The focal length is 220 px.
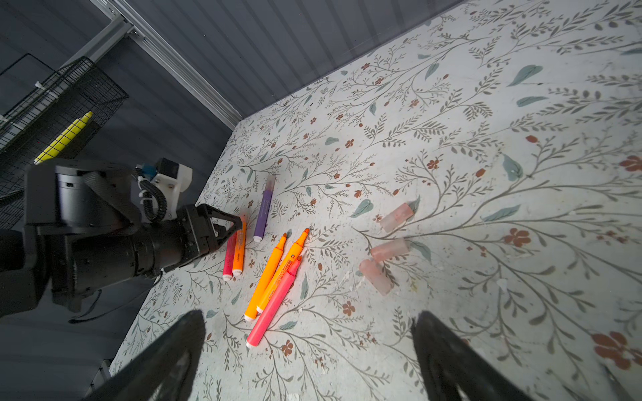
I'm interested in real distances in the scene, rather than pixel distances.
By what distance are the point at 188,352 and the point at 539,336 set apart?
0.215 m

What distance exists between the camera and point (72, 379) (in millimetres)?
487

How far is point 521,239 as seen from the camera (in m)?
0.182

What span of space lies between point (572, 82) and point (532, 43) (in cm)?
7.6

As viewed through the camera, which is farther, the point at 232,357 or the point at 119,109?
the point at 119,109

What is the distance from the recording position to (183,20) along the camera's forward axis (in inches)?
23.20

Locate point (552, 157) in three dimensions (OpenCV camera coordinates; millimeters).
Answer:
(212, -32, 196)

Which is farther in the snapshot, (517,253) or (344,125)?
(344,125)

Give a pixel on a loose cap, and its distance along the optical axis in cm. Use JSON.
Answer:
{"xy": [389, 249], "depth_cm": 23.1}

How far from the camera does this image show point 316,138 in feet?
1.445

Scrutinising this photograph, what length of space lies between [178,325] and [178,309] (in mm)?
448

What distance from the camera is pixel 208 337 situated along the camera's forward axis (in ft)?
1.149

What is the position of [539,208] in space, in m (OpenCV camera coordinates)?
(0.189, 0.008, 0.185)

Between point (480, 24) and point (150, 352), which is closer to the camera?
point (150, 352)

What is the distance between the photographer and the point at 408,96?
343 millimetres

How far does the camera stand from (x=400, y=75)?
14.89 inches

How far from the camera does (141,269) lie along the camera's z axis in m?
0.256

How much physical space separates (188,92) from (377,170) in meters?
0.709
